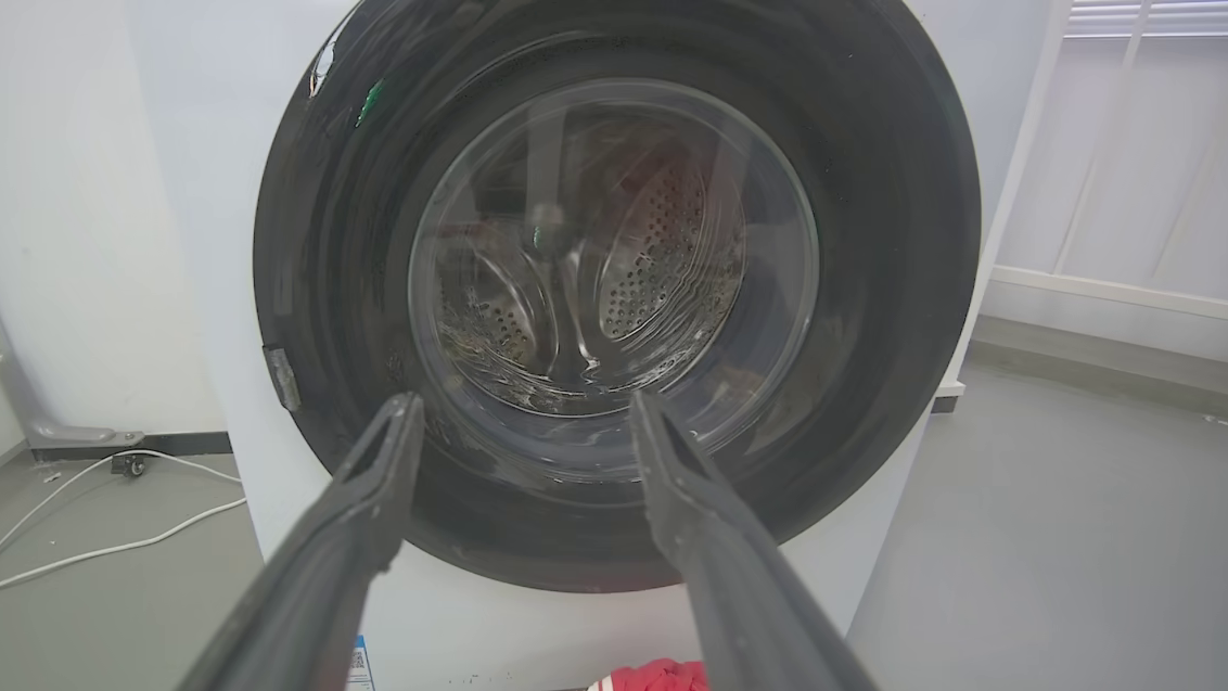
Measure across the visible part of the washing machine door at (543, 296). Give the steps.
Real span ≈ 48.2 cm
Edges: (255, 296), (971, 296)
Span in pixels = 971 - 255 = 716 px
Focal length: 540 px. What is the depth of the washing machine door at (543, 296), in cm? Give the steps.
Depth = focal length × real span / span in pixels = 540 × 48.2 / 716 = 36.4 cm
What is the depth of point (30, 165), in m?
0.822
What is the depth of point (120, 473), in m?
1.034
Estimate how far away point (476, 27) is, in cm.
29.2
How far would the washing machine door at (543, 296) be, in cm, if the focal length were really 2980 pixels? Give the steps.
Depth = focal length × real span / span in pixels = 2980 × 48.2 / 716 = 200.6 cm
